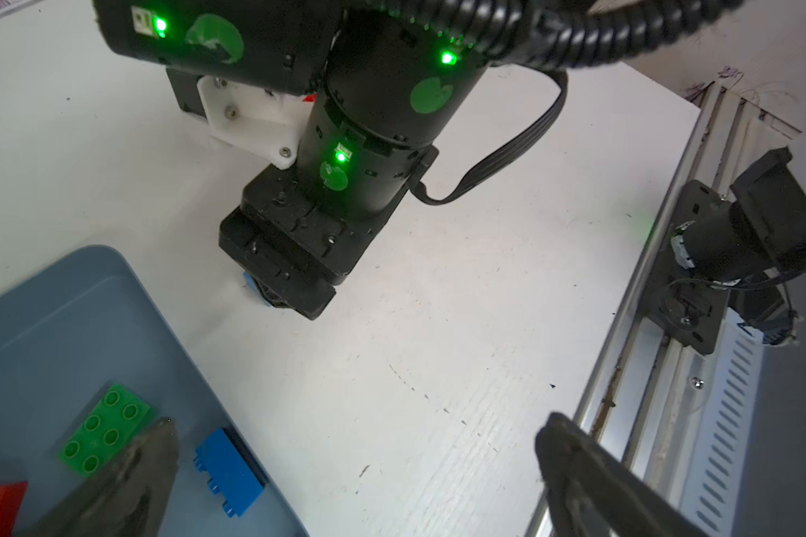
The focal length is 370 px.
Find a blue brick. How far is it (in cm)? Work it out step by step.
Location: (232, 478)
Opposite edges: (209, 487), (245, 461)
Span in the image = √((245 - 209)² + (487 - 461)²) = 44 px
Actual span ≈ 2.7 cm
Distance from the camera = focal length · actual span / span in the image = 370 · 2.7 / 44 = 22.7 cm
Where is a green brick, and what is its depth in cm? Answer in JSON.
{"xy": [119, 417], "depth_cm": 24.7}
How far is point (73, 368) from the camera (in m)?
0.275
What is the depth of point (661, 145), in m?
0.471
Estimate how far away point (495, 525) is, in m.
0.268
